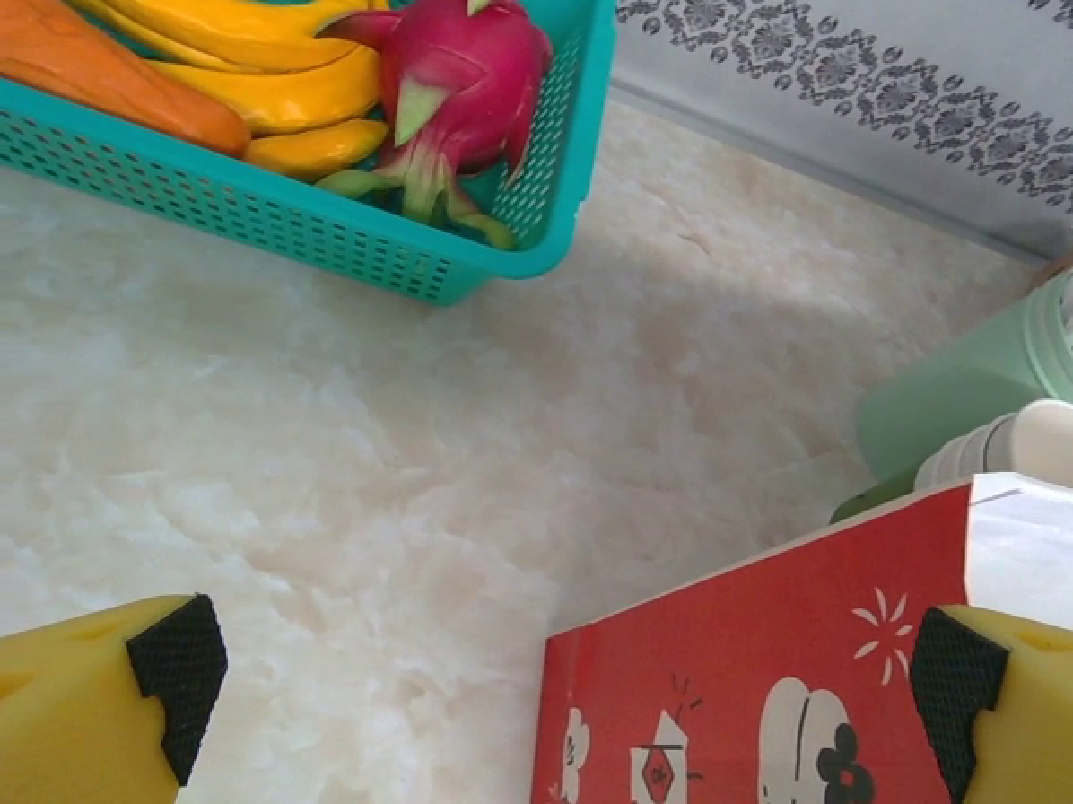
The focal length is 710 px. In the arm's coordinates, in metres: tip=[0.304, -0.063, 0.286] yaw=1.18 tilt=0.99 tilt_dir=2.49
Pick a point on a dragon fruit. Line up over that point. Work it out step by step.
Dragon fruit: pixel (458, 69)
Going straight down, the gripper lands at: (342, 715)
Gap right in the picture ~ 0.003 m
Gap up in the picture ~ 0.311 m
Picture right, in the arm's axes = (cos(yaw), sin(yaw)) = (cos(1.18), sin(1.18)) = (0.381, 0.925)
Picture up, in the arm's axes = (-sin(yaw), cos(yaw)) = (-0.925, 0.381)
Move = gap right * picture right + gap up * picture up = 0.003 * (0.381, 0.925) + 0.311 * (-0.925, 0.381) = (-0.287, 0.121) m
Goal = tip + move = (0.304, -0.063) + (-0.287, 0.121) = (0.017, 0.058) m
Length of the move = sqrt((-0.287)**2 + 0.121**2) = 0.311 m
Lined up to begin with (within 0.02 m)? 0.311 >= 0.02, so no
